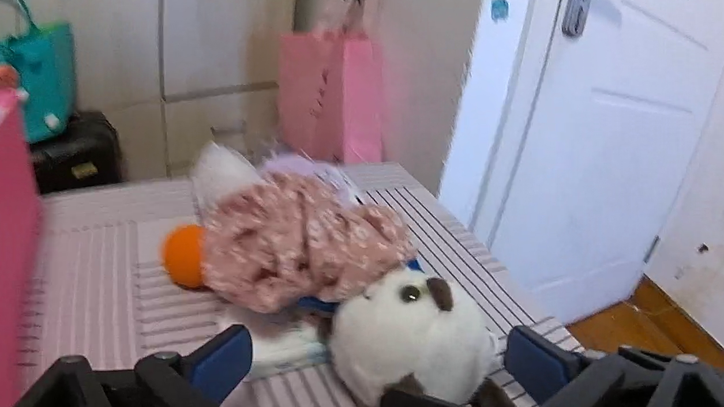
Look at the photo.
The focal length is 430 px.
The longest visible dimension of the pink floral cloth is 10.6 cm.
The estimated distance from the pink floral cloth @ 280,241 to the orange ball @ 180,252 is 9.2 cm.
